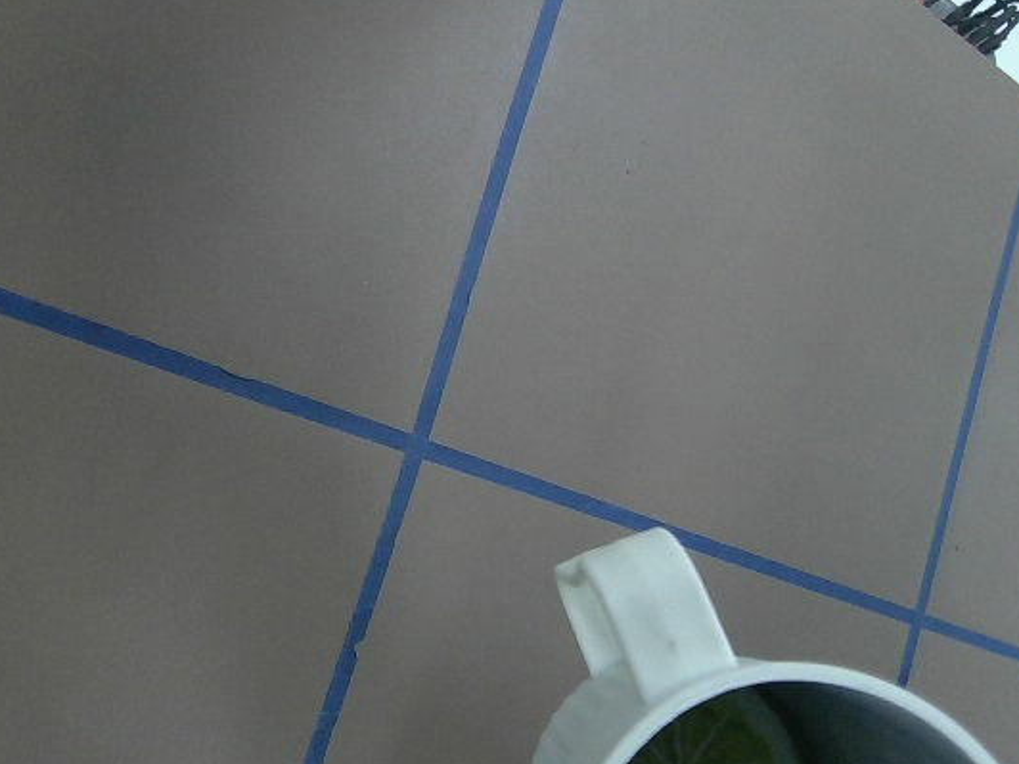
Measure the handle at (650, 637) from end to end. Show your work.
Physical size: about 3.2 cm
Edge pixels: (609, 546), (675, 691)
Size in pixels = sqrt((675 - 609)^2 + (691 - 546)^2) = 159 px
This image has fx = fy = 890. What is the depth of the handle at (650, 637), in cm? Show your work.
Depth = focal length * physical size / size in pixels = 890 * 3.2 / 159 = 17.9 cm
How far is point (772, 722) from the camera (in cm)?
21.6
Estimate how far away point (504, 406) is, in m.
0.472
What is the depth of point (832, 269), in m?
0.575
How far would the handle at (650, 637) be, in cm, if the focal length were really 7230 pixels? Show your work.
Depth = focal length * physical size / size in pixels = 7230 * 3.2 / 159 = 145.5 cm
